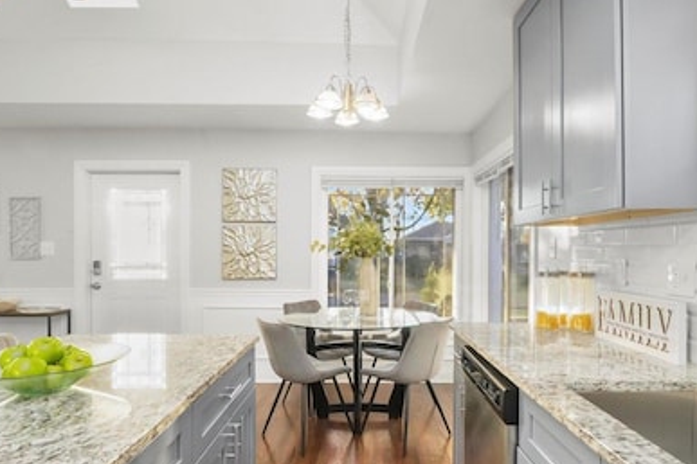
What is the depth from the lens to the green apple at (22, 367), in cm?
121.6
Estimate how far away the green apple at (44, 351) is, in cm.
130.4
